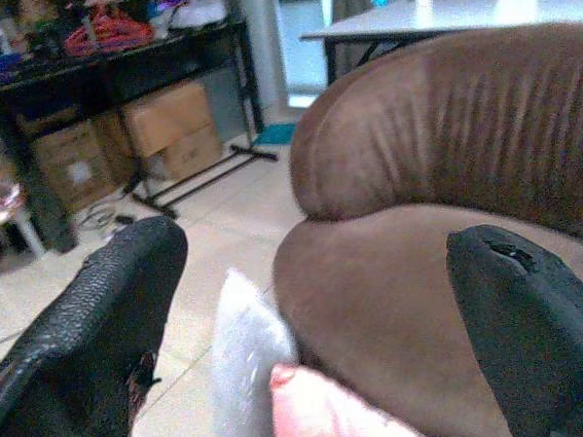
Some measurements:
Measured from the camera, the point at (287, 409) is 628mm away.
In the real scene, the point at (525, 271) and the point at (434, 416) are separated by 558mm, point to point.
Between the point at (366, 241) and the point at (434, 416), the one more in the foreground is the point at (434, 416).
Of the point at (555, 285) and the point at (334, 188), the more distant from the viewpoint is the point at (334, 188).
The segment joining the point at (555, 285) and the point at (366, 241) has a length of 766mm.
Seen from the camera, the point at (525, 271) lies at a depth of 75mm.
